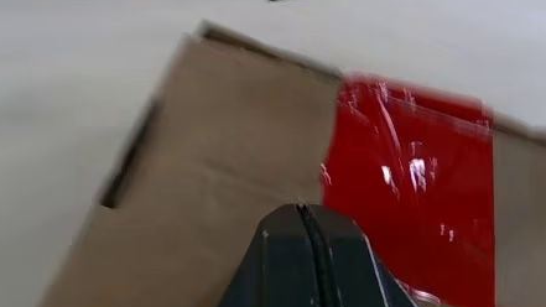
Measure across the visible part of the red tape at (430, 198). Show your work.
Real size ≈ 3.8 cm
Edge pixels: (323, 198), (493, 198)
Size in the image = 493 − 323 = 170 px
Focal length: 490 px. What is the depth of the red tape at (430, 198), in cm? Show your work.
Distance from the camera = focal length × real size / size in the image = 490 × 3.8 / 170 = 11.0 cm
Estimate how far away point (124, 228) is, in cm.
9.8
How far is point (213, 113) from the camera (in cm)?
11.7
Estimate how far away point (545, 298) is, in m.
0.103
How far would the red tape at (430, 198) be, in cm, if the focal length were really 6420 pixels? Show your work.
Distance from the camera = focal length × real size / size in the image = 6420 × 3.8 / 170 = 143.5 cm
